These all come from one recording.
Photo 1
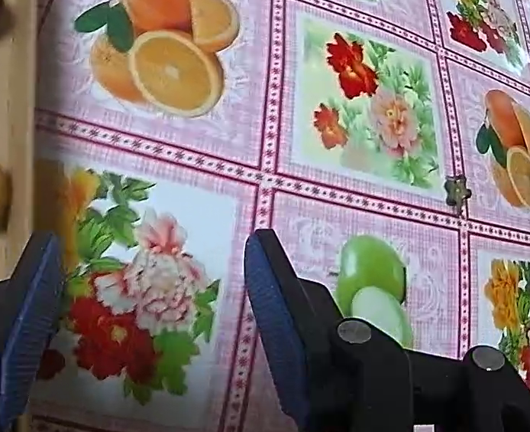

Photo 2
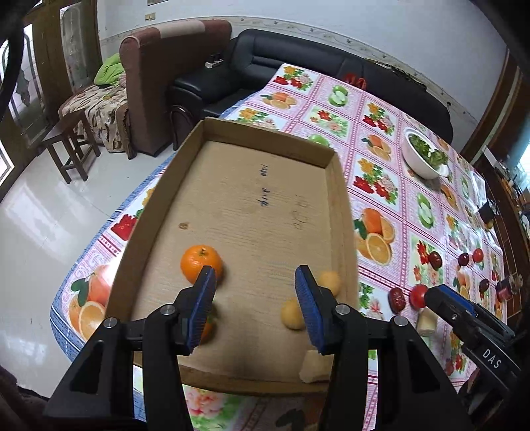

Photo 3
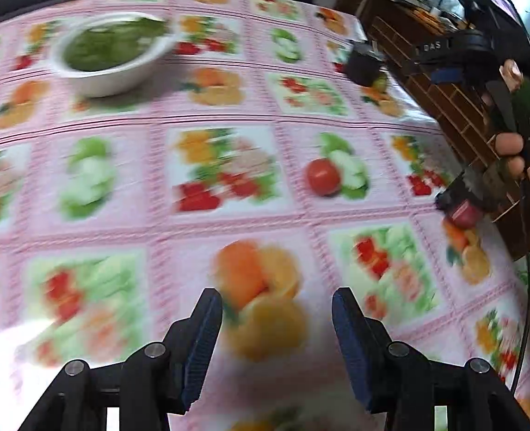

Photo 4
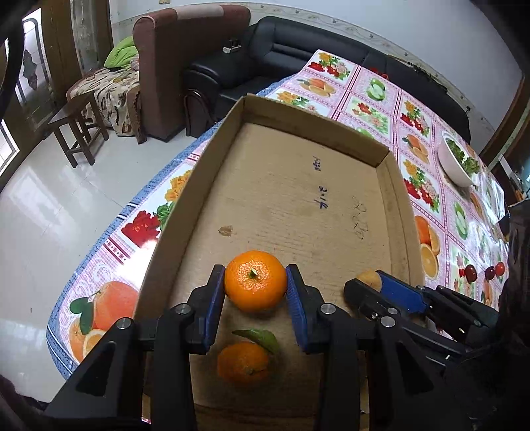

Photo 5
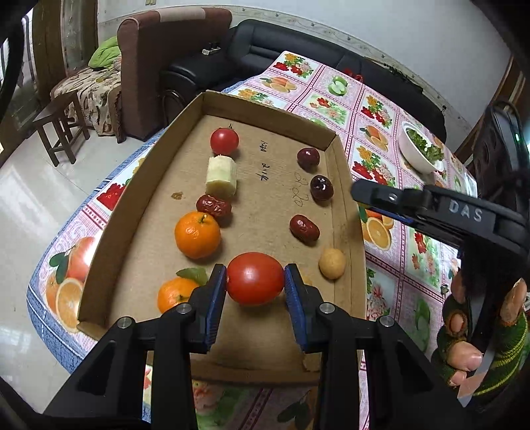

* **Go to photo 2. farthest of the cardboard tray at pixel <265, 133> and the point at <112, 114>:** the point at <112, 114>
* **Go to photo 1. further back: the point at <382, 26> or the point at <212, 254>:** the point at <382, 26>
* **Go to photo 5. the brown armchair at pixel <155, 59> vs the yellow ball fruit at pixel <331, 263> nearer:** the yellow ball fruit
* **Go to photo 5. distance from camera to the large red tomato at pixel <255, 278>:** 0.105 m
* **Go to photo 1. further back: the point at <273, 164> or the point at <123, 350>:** the point at <273, 164>
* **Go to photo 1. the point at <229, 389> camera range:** 0.180 m
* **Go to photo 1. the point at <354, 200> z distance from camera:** 0.229 m
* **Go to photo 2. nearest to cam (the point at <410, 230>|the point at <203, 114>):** the point at <410, 230>
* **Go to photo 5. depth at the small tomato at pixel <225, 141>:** 0.208 m
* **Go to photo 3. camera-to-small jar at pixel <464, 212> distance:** 0.257 m
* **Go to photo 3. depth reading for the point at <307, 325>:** 0.189 m
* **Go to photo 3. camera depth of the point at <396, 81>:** 0.450 m
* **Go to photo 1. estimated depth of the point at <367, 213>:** 0.230 m
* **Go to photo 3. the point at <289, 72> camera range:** 0.366 m
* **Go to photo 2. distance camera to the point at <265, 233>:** 0.220 m
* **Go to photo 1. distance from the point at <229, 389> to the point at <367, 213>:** 0.105 m
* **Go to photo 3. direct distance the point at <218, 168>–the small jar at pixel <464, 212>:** 0.261 m
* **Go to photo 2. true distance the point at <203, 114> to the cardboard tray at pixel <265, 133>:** 1.031 m
